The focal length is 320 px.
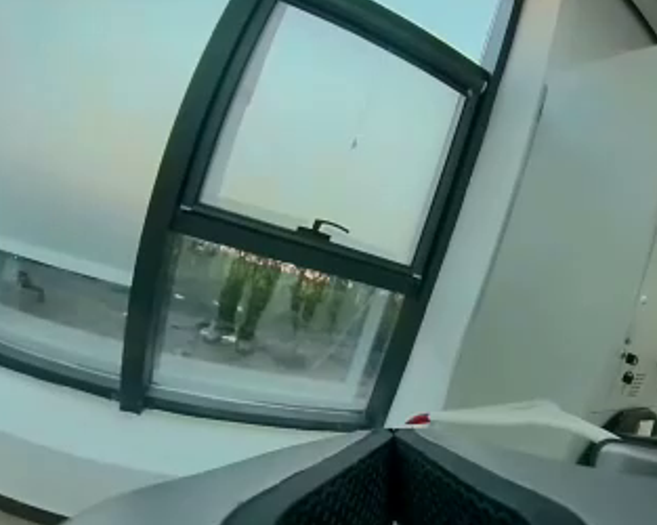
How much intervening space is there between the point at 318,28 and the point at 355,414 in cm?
148.6

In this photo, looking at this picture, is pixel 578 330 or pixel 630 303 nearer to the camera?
pixel 630 303

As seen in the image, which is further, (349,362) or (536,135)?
(349,362)

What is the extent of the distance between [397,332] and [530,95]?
989 millimetres

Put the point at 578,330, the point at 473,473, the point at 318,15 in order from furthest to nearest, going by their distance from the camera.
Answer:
the point at 318,15 → the point at 578,330 → the point at 473,473

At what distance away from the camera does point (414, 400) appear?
102.5 cm

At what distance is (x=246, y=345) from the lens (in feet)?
3.715

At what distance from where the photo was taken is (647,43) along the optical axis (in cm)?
91.8

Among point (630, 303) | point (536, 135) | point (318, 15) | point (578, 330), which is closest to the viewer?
point (630, 303)

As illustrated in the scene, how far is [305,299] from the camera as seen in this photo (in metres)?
1.147

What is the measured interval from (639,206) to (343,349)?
1063 mm

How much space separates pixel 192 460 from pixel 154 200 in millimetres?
776

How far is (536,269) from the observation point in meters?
0.709

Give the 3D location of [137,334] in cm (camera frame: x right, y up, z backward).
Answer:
(-60.3, -21.9, -93.7)

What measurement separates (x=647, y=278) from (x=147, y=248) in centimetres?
127.8

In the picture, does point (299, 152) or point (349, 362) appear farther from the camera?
point (349, 362)

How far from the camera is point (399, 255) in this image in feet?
3.924

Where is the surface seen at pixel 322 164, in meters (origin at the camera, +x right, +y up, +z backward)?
(-0.027, 0.338, -1.087)

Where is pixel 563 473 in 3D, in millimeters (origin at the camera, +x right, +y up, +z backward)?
(56, -53, -56)

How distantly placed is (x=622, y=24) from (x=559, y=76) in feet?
2.527

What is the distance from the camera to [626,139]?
52.0 centimetres

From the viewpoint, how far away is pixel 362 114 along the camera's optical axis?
1083mm

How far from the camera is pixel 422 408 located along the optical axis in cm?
96.2
